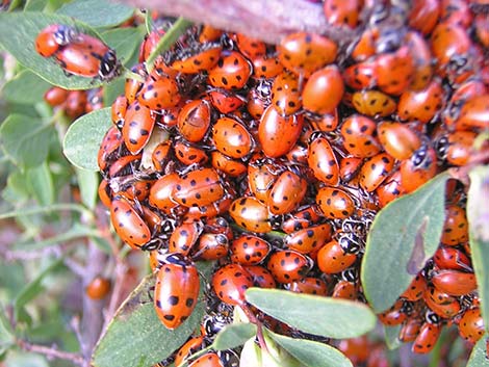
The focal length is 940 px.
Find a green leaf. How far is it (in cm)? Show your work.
Location: (402, 242)
Edge pixels: (369, 303), (441, 174)
Apparent size = sqrt((441 - 369)**2 + (303 - 174)**2) = 148 px
Real size ~ 1.1 cm
Distance from the camera = focal length * real size / apparent size = 940 * 1.1 / 148 = 7.0 cm
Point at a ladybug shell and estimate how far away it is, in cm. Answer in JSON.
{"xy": [176, 292], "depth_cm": 7.6}
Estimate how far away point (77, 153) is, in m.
0.084
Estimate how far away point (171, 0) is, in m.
0.065
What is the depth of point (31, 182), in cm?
10.5
